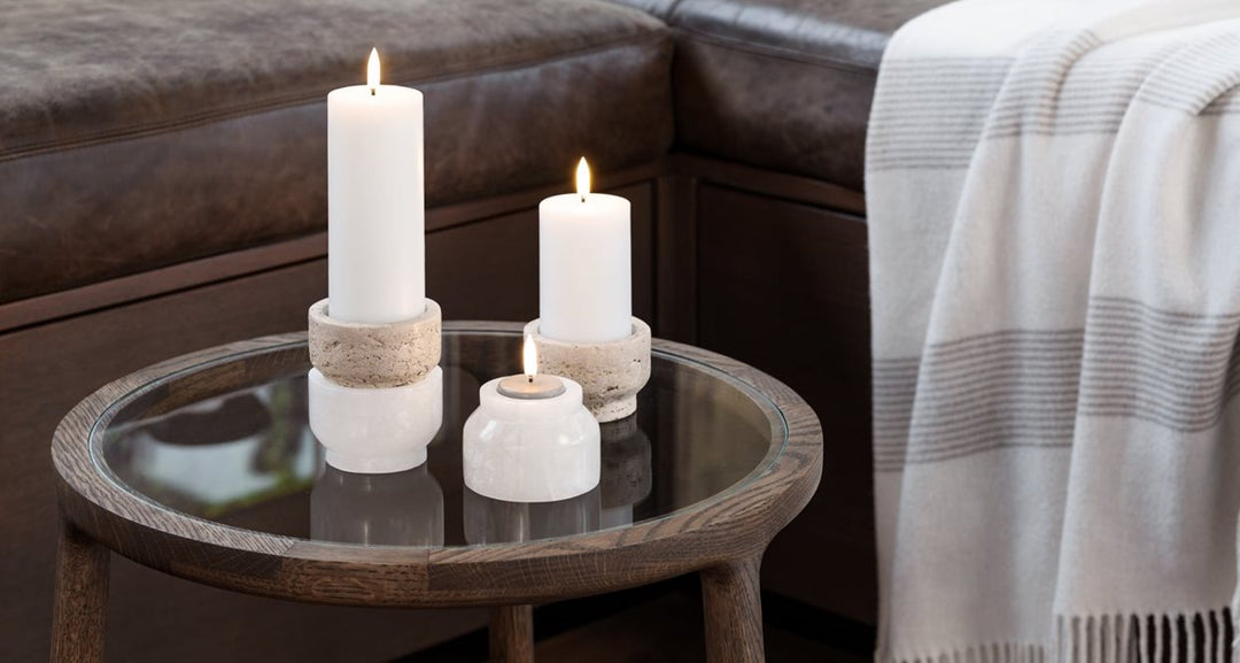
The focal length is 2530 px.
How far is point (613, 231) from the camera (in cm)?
165.4
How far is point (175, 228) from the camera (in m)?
2.027
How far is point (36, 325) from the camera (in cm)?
196.4
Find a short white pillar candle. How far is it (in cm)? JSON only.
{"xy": [584, 266], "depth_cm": 165.3}
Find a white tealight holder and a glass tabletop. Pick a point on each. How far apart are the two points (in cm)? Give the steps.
White tealight holder: pixel (531, 438), depth ~ 154.0 cm
Glass tabletop: pixel (424, 503), depth ~ 154.2 cm
Gap in the image plane ~ 7.6 cm
Depth gap = 154.2 - 154.0 = 0.2 cm
Total distance = sqrt(gap in the image plane**2 + depth gap**2) = sqrt(7.6**2 + 0.2**2) = 7.6 cm
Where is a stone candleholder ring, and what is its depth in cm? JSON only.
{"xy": [374, 348], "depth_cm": 159.4}
